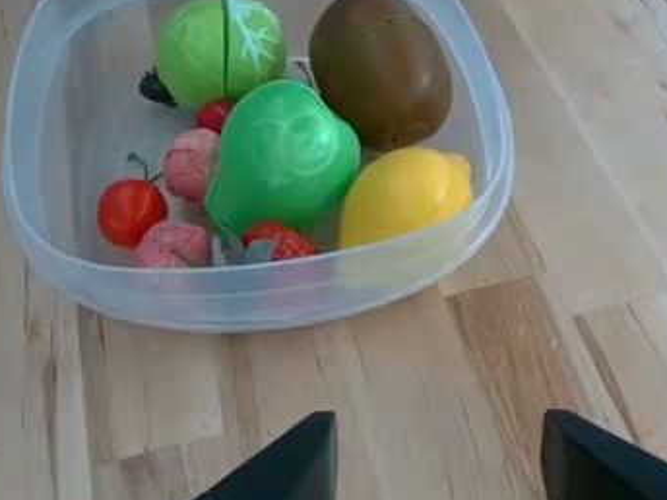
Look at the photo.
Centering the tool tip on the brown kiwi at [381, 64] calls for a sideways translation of 1.3 centimeters to the left.
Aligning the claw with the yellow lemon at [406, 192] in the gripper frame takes 0.5 centimeters to the left and 2.5 centimeters up.
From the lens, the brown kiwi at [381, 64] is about 22.7 centimeters away.
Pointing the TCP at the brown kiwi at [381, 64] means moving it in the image up.
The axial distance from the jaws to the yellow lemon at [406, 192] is 11.4 centimeters.
